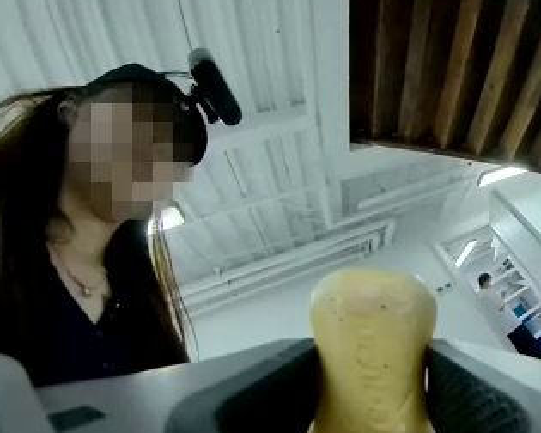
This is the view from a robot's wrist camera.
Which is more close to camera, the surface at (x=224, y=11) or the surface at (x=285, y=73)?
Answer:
The surface at (x=224, y=11)
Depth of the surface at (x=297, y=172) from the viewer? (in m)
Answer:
2.22 m
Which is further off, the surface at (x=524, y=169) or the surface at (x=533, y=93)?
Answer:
The surface at (x=524, y=169)
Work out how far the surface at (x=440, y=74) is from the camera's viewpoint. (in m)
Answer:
1.31 m
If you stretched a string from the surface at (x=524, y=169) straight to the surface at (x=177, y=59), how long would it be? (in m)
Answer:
2.57 m
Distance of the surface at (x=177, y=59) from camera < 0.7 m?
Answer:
No
